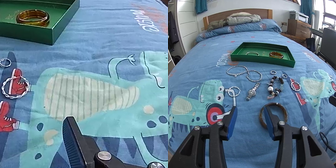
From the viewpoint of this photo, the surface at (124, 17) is 454 mm away.
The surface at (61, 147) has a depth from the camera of 195 mm.
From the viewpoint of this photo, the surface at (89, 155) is 84 mm away.
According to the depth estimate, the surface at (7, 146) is 188 mm from the camera.
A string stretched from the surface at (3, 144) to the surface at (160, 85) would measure 242 mm.
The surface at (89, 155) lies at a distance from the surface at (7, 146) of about 141 mm.
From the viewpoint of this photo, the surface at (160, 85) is 277 mm away.
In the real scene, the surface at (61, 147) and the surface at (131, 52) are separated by 216 mm, point to point.
